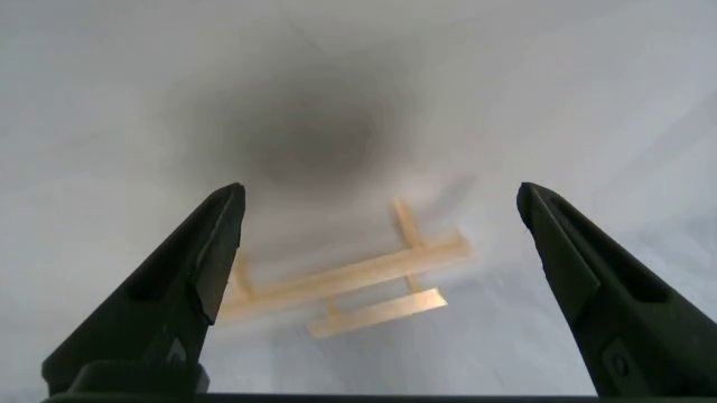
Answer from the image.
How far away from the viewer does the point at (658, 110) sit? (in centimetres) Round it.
approximately 26cm
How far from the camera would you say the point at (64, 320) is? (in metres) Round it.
approximately 0.29m
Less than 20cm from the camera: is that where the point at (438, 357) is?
no
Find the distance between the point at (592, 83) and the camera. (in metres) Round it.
approximately 0.21m
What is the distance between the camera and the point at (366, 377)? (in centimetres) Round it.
approximately 60cm
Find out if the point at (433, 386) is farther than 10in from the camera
yes
